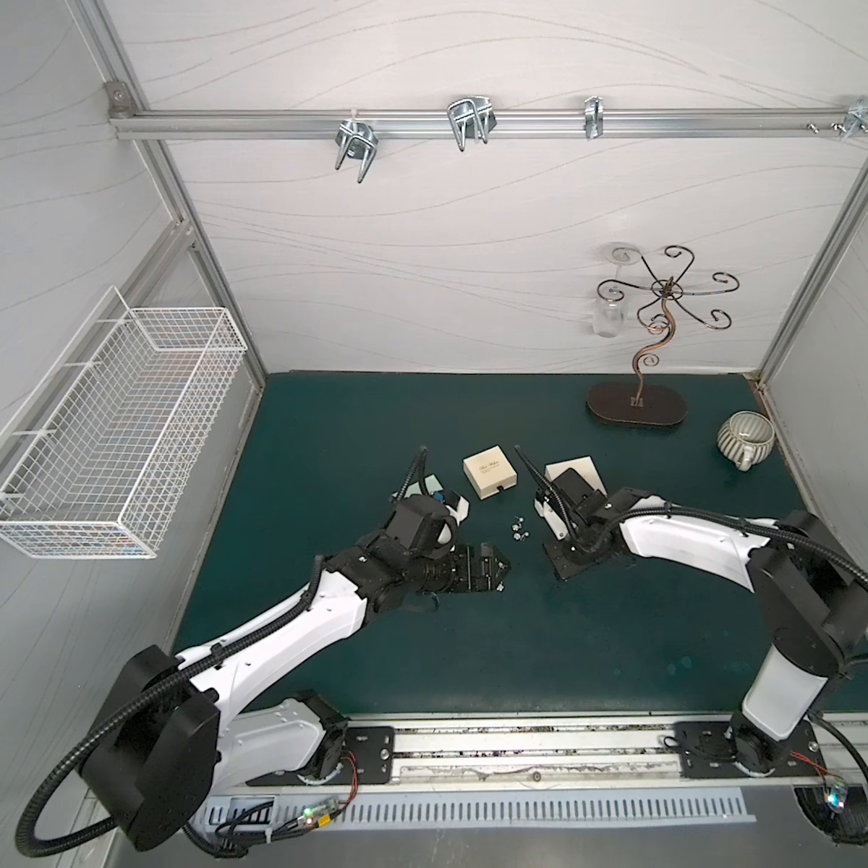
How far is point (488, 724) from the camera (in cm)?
78.8
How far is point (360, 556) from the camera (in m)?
0.617
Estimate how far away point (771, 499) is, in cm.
104.9
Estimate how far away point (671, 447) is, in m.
1.119
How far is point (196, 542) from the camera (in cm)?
99.2
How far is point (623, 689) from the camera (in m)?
0.824
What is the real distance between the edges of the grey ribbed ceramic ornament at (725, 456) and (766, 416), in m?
0.132
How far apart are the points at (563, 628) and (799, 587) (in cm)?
46.4
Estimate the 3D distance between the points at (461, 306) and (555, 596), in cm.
63.7
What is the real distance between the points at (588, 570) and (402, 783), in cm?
39.4
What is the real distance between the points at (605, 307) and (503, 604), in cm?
59.9
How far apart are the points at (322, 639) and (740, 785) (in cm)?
61.1
